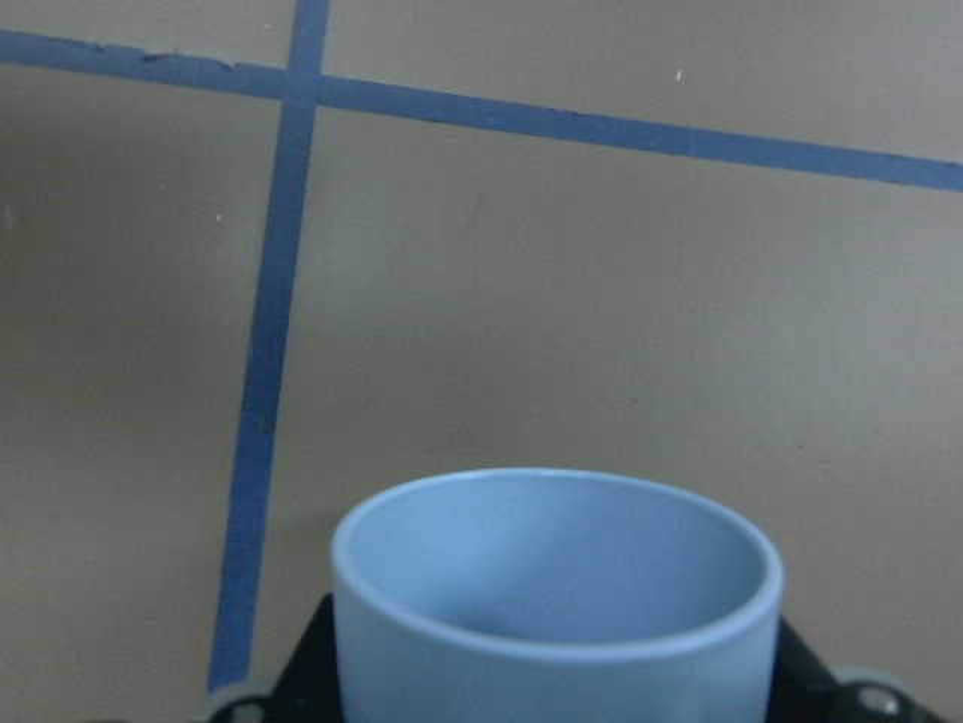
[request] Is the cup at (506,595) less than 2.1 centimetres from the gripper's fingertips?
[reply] yes
